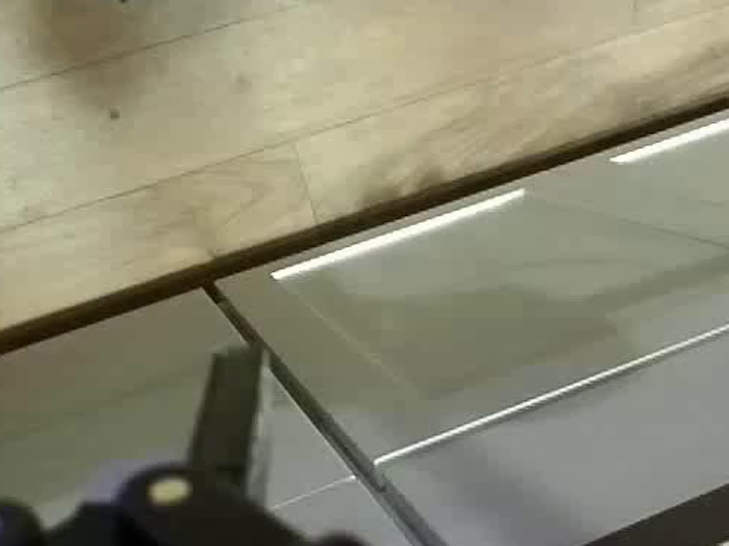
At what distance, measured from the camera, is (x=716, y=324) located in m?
0.661

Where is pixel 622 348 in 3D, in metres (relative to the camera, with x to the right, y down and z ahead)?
(0.158, 0.046, 0.664)

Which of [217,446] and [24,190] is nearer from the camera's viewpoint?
[217,446]

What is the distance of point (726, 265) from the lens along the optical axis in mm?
754

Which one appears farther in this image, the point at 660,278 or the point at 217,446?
the point at 660,278

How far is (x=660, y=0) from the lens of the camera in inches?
51.95

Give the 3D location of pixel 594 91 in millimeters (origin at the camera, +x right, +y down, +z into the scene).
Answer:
(278, -219, 1311)

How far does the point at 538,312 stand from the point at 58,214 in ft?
1.975

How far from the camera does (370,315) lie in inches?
33.41

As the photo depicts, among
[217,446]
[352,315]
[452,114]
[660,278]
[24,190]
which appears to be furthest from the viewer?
[452,114]

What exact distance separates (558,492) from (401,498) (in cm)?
8.3

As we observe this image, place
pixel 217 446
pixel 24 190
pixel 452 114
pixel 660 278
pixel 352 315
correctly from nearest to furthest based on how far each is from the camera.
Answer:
1. pixel 217 446
2. pixel 660 278
3. pixel 352 315
4. pixel 24 190
5. pixel 452 114

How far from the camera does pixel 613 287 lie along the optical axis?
30.40 inches

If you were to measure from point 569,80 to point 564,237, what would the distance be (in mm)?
437

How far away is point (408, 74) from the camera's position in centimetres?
123.8

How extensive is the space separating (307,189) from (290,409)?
54.7 centimetres

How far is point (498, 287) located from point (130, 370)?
12.14 inches

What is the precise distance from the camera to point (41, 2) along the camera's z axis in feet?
3.637

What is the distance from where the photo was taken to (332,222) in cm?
123.9

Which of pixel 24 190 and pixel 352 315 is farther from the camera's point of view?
pixel 24 190

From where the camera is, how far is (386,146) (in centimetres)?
124.3

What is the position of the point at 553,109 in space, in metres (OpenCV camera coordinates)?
(0.226, -0.196, 1.299)
